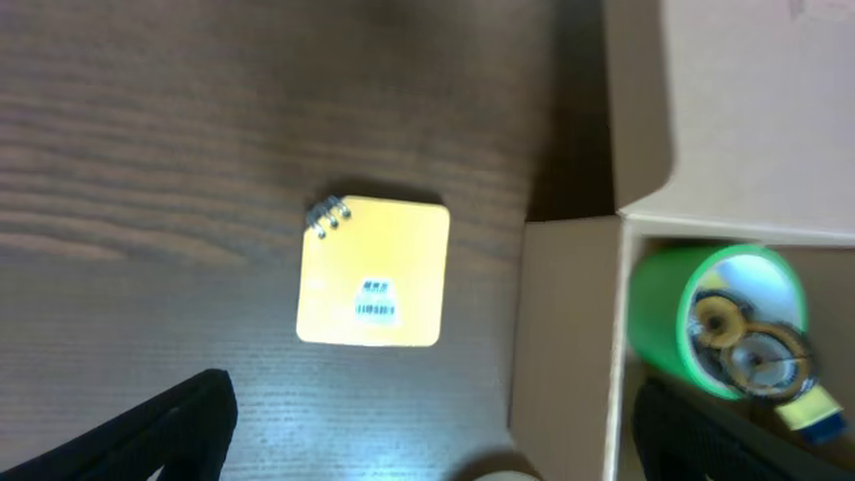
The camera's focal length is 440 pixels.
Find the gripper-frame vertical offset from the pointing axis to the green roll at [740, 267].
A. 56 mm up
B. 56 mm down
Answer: B
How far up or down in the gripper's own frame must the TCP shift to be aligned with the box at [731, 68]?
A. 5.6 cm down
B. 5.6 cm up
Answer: B
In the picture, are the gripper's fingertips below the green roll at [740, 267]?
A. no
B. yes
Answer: B
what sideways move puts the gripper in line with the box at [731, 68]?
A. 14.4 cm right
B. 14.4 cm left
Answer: A
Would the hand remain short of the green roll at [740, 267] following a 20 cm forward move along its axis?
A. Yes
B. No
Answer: B
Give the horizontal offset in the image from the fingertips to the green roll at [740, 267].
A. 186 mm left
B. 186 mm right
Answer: B
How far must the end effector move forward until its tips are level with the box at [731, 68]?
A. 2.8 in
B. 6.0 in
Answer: B
